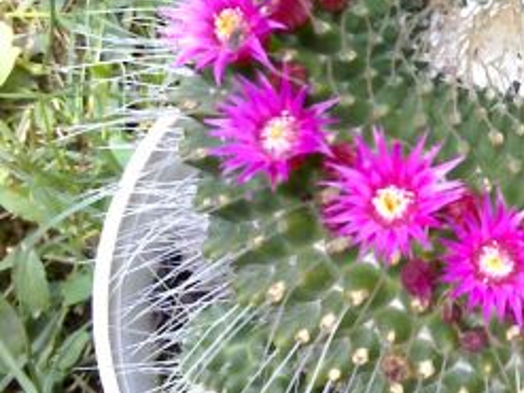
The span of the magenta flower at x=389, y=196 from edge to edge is 2.6 cm.
